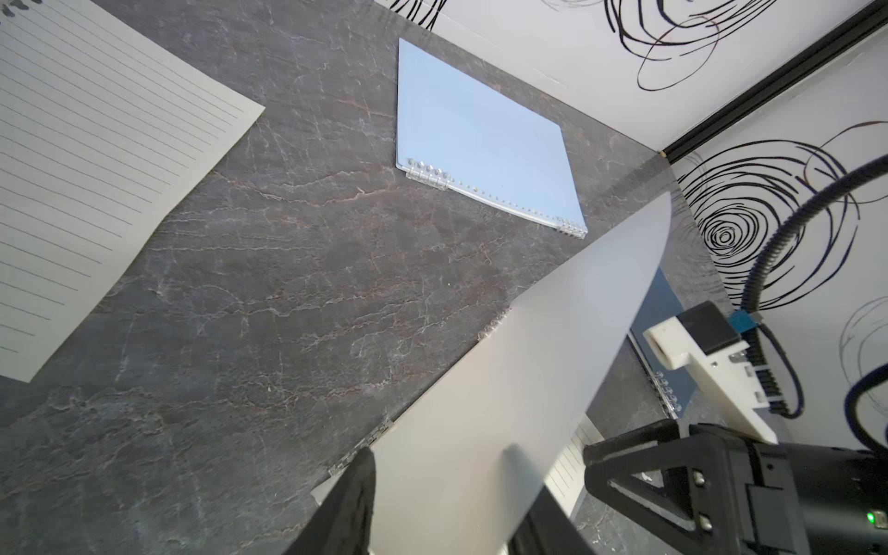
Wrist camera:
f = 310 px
end effector lateral offset to the notebook at (479,147): Right 4.4 cm.
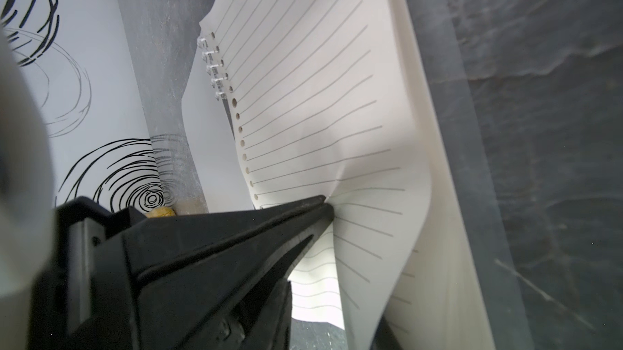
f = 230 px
end effector lateral offset to the notebook at (307,57): Left 0.7 cm.
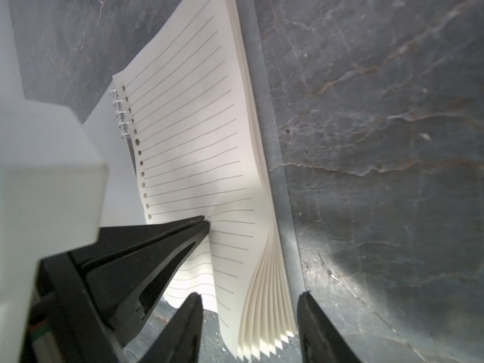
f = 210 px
end effector lateral offset to the notebook at (182,93): Left 5.0 cm.
